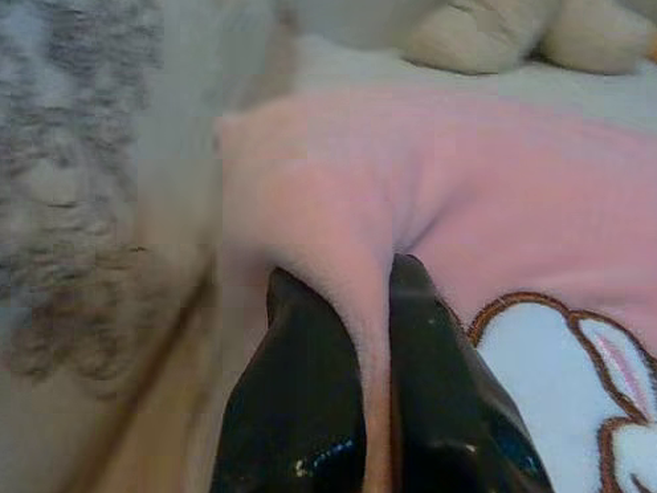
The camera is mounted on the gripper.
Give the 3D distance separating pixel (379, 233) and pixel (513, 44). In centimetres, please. 104.4 cm
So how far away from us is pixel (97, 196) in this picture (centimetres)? 27.2 cm
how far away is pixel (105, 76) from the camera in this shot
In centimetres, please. 28.7 cm
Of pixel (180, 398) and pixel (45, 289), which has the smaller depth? pixel (45, 289)
